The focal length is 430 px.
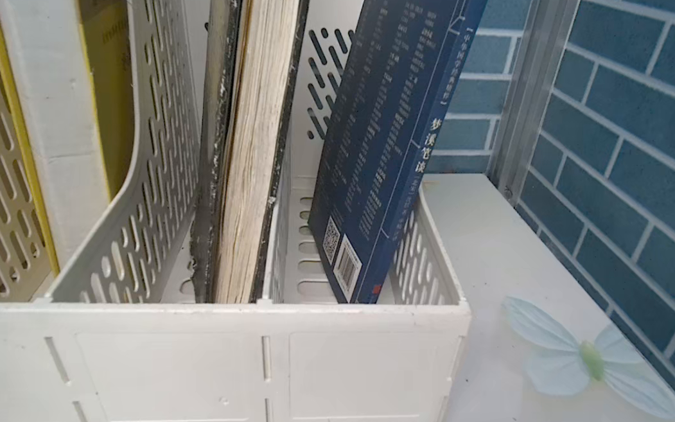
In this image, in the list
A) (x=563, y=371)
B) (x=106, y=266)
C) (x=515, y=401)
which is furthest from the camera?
(x=563, y=371)

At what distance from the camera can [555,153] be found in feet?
1.502

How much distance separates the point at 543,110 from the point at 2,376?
1.640ft

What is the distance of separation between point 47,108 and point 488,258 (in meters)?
0.321

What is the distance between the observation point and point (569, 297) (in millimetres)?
334

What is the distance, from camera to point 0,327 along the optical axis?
0.515 ft

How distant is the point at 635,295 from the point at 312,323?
1.064ft

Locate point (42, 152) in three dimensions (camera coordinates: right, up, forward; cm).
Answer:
(-14.1, 2.5, 21.0)

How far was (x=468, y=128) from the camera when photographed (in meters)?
0.518

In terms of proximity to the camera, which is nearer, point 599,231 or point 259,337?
point 259,337

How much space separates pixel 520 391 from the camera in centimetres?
25.6

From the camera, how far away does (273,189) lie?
22.6 cm

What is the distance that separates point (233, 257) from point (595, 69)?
1.217 feet

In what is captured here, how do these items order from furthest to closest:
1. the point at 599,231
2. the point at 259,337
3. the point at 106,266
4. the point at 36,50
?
the point at 599,231, the point at 106,266, the point at 36,50, the point at 259,337

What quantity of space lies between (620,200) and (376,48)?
0.848 ft

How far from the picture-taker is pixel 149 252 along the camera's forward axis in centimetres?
27.0

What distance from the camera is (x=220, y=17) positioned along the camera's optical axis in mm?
198

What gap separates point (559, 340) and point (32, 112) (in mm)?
331

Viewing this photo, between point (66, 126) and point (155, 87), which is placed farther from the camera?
point (155, 87)

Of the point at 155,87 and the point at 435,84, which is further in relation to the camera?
the point at 155,87

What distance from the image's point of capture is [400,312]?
169 mm

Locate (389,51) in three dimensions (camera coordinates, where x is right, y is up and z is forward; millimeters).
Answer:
(30, 84, 258)

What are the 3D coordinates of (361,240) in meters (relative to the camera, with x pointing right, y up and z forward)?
(0.015, -0.018, 0.268)
